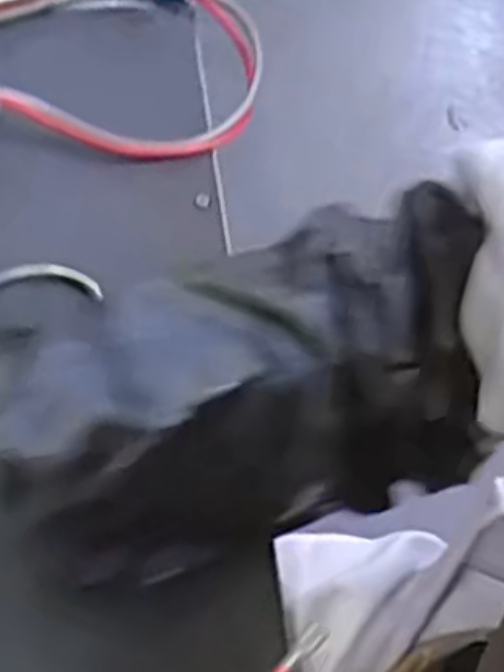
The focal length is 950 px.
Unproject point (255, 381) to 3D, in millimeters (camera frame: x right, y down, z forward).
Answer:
(1, 15, 310)

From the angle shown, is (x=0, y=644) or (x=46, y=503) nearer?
(x=46, y=503)

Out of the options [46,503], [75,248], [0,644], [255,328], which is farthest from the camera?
[75,248]

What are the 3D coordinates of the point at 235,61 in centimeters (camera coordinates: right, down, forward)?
(-1.0, -15.0, 54.6)

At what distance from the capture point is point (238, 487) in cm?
32.6

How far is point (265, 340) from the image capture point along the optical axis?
12.46 inches

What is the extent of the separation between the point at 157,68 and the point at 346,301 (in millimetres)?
299

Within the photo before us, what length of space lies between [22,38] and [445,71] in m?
1.050

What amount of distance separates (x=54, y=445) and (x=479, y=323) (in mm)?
144

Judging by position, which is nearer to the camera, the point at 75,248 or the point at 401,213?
the point at 401,213

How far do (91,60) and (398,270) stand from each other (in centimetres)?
31.1

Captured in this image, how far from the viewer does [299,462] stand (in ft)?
1.081

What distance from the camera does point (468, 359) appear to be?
0.326m

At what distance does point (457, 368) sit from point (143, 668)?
17.0cm

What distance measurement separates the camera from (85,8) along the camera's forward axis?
568 mm

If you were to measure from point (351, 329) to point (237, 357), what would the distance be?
4.0 centimetres

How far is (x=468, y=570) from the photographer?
44.6 centimetres

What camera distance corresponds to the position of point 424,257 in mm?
333

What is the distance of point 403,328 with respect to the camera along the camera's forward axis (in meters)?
0.322

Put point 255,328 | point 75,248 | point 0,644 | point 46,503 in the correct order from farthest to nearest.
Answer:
point 75,248 > point 0,644 > point 255,328 > point 46,503

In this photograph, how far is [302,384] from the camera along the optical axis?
0.315 m

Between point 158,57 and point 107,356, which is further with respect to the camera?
point 158,57

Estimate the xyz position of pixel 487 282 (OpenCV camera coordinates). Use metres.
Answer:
(0.075, -0.016, 0.314)
